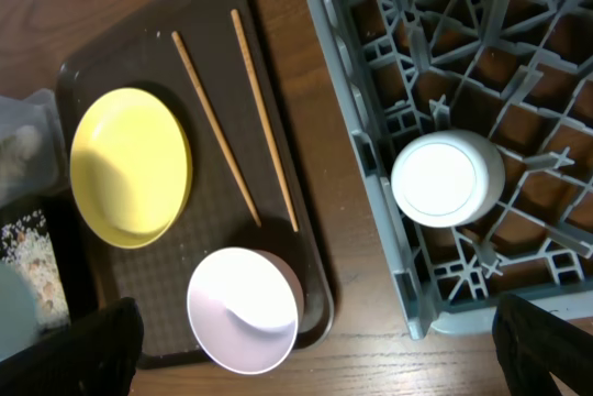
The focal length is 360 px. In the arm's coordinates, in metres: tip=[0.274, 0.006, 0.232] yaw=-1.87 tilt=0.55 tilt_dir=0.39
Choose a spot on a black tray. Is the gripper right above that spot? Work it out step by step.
Black tray: pixel (130, 58)
Going straight down, the gripper lands at: (392, 248)
Gap right in the picture ≈ -0.329 m
Gap up in the picture ≈ 0.194 m
Picture right, in the arm's axes = (cos(yaw), sin(yaw)) = (cos(-1.87), sin(-1.87)) = (-0.295, -0.956)
Picture up, in the arm's axes = (-sin(yaw), cos(yaw)) = (0.956, -0.295)
Move = gap right × picture right + gap up × picture up = -0.329 × (-0.295, -0.956) + 0.194 × (0.956, -0.295) = (0.283, 0.257) m
Target = tip + move = (0.274, 0.006) + (0.283, 0.257) = (0.557, 0.263) m
Distance to move = √(0.283² + 0.257²) = 0.382 m
Lined up (within 0.02 m)? 0.382 ≥ 0.02, so no
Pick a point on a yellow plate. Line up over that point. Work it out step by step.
Yellow plate: pixel (130, 153)
Going straight down, the gripper lands at: (392, 248)
Gap right in the picture ≈ -0.329 m
Gap up in the picture ≈ 0.080 m
Picture right, in the arm's axes = (cos(yaw), sin(yaw)) = (cos(-1.87), sin(-1.87)) = (-0.295, -0.956)
Picture up, in the arm's axes = (-sin(yaw), cos(yaw)) = (0.956, -0.295)
Move = gap right × picture right + gap up × picture up = -0.329 × (-0.295, -0.956) + 0.080 × (0.956, -0.295) = (0.174, 0.291) m
Target = tip + move = (0.274, 0.006) + (0.174, 0.291) = (0.448, 0.297) m
Distance to move = √(0.174² + 0.291²) = 0.339 m
Lined up already (within 0.02 m)? 0.339 ≥ 0.02, so no
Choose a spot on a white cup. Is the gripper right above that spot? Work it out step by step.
White cup: pixel (244, 290)
Going straight down, the gripper lands at: (392, 248)
Gap right in the picture ≈ -0.168 m
Gap up in the picture ≈ -0.071 m
Picture right, in the arm's axes = (cos(yaw), sin(yaw)) = (cos(-1.87), sin(-1.87)) = (-0.295, -0.956)
Picture up, in the arm's axes = (-sin(yaw), cos(yaw)) = (0.956, -0.295)
Move = gap right × picture right + gap up × picture up = -0.168 × (-0.295, -0.956) + (-0.071) × (0.956, -0.295) = (-0.018, 0.182) m
Target = tip + move = (0.274, 0.006) + (-0.018, 0.182) = (0.256, 0.188) m
Distance to move = √((-0.018)² + 0.182²) = 0.183 m
Lined up (within 0.02 m)? 0.183 ≥ 0.02, so no
